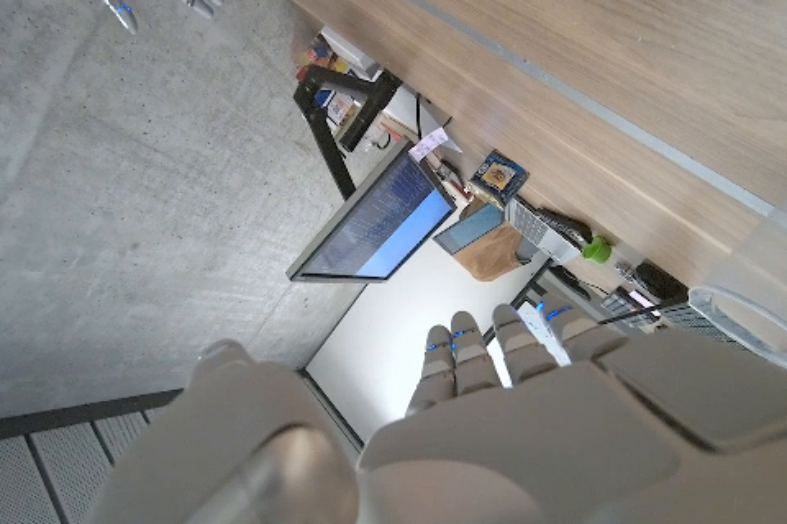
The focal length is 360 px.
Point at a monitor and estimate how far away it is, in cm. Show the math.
Position in the image: (399, 207)
Endpoints: (335, 280), (430, 170)
Apparent size = √((430 - 335)² + (280 - 170)²) = 145 px
Actual size ≈ 36.0 cm
Depth = focal length · actual size / apparent size = 360 · 36.0 / 145 = 89.4 cm
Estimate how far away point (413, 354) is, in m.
2.46
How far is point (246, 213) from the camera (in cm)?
148.0
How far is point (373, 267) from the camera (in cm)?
114.0
